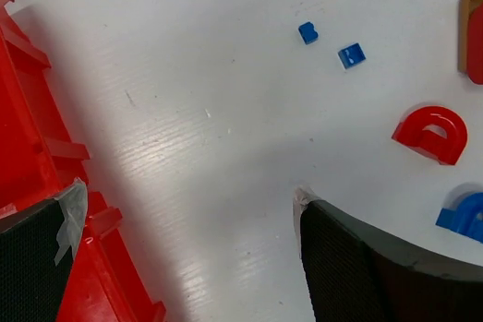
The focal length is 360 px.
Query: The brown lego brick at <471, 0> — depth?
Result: 30.0cm
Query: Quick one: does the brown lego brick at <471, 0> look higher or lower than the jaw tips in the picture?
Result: Higher
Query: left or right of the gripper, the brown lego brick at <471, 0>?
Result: Right
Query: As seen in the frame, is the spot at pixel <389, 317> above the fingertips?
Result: No
